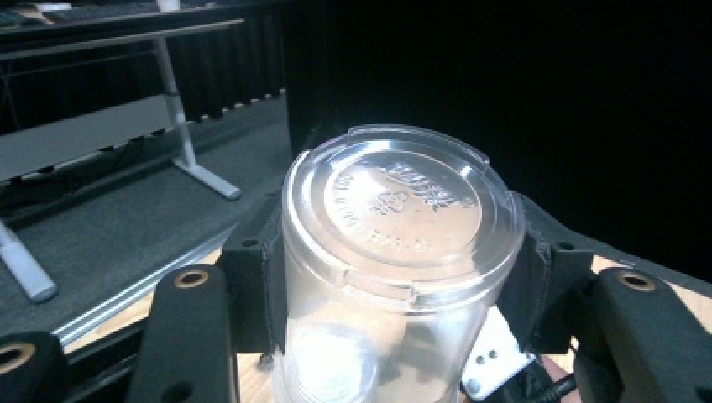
measured depth of point column 9, row 177 = 1268 millimeters
range point column 586, row 180 to point column 9, row 177 = 1853 millimeters
camera-nearest of point column 39, row 298 and point column 351, row 205 = point column 351, row 205
further back: point column 586, row 180 or point column 316, row 314 = point column 586, row 180
camera depth of the upturned cup seen at column 395, row 244 = 76 millimeters
nearest to cam (point column 413, row 261|point column 454, row 108) = point column 413, row 261
real distance point column 454, row 108 to the upturned cup seen at column 395, row 244 = 1125 millimeters
